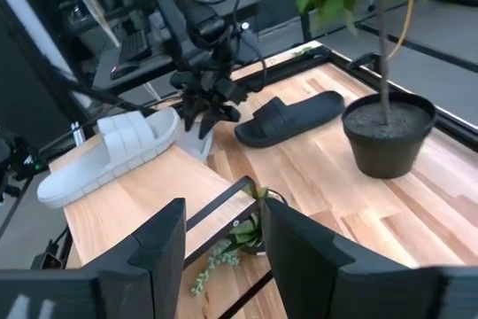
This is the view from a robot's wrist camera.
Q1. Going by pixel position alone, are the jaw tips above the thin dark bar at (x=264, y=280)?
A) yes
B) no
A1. A

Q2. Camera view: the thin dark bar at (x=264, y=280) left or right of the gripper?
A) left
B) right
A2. B

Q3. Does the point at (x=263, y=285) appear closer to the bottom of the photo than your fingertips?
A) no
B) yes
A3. B

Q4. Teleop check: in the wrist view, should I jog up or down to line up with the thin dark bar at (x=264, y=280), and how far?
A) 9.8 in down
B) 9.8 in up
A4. A

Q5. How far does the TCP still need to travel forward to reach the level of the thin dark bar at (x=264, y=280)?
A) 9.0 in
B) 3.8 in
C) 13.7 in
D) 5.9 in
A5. A

